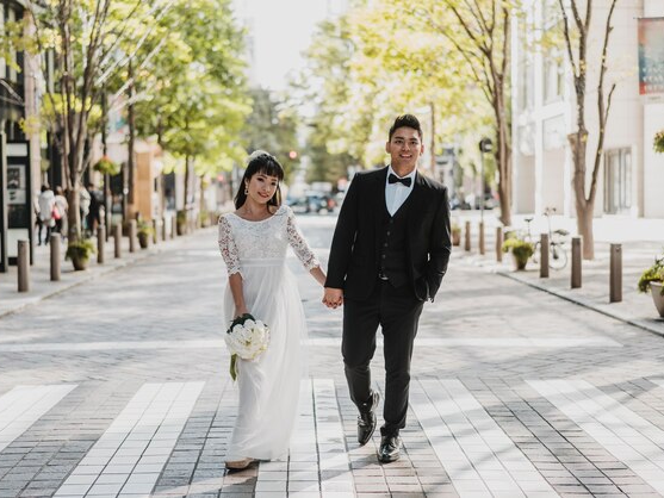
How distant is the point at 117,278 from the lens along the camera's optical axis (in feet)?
77.5

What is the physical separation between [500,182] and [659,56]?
36.1 feet

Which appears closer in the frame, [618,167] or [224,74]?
[224,74]

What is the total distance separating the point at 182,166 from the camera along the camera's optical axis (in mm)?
52496

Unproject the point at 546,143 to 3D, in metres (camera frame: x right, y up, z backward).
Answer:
(10.61, 5.22, -58.77)

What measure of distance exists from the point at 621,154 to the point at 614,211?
3175mm

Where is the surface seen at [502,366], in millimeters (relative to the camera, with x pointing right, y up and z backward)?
(1561, -1075, -10876)

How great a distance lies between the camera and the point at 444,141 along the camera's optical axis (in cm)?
4824

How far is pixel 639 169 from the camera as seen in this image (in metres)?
53.4

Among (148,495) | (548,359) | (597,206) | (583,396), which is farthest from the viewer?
(597,206)

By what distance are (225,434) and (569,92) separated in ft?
153

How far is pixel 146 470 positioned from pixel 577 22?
1982cm

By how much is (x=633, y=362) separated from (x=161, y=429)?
5.09 meters

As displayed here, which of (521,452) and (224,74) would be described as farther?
(224,74)

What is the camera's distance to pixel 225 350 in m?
12.0

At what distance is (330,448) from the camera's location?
282 inches

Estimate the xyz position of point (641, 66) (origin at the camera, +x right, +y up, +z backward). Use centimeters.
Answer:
(479, 283, -1840)

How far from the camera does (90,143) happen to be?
28627 mm

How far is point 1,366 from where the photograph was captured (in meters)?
11.2

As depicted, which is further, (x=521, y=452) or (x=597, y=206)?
(x=597, y=206)

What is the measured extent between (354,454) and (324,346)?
5.32 m

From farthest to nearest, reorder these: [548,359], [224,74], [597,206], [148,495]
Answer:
[597,206]
[224,74]
[548,359]
[148,495]

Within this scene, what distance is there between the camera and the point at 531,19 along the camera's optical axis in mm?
52972
